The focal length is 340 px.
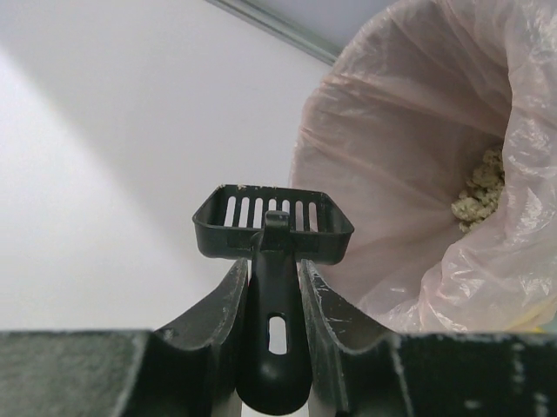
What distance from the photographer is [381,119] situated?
1.136 ft

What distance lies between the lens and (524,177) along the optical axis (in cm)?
15.1

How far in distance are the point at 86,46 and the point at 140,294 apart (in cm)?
39.5

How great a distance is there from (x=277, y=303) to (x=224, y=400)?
0.043 metres

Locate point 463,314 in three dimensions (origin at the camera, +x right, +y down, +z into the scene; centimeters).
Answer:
(9.1, 5.1, 16.8)

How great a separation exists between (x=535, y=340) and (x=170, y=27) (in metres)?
0.691

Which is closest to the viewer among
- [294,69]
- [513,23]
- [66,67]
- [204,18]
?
[513,23]

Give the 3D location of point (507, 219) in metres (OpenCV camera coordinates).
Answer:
(0.104, 0.004, 0.155)

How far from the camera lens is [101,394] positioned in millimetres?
34

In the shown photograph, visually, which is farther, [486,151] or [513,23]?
[486,151]

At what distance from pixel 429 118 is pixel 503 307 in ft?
0.765

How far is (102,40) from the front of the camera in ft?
1.758

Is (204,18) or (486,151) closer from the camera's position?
(486,151)

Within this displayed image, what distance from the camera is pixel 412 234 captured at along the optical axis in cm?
36.5

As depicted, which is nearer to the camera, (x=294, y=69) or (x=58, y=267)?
(x=58, y=267)

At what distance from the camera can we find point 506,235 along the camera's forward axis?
155 millimetres

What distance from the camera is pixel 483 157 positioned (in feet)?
1.297

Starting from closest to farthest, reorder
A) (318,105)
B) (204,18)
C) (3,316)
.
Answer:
(318,105) < (3,316) < (204,18)

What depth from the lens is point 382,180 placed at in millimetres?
380

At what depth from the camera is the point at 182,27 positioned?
60.6 cm

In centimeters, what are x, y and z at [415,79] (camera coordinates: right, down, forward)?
(12.1, -12.0, 30.6)

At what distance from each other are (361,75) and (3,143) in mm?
478

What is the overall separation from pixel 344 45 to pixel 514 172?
27.81 inches
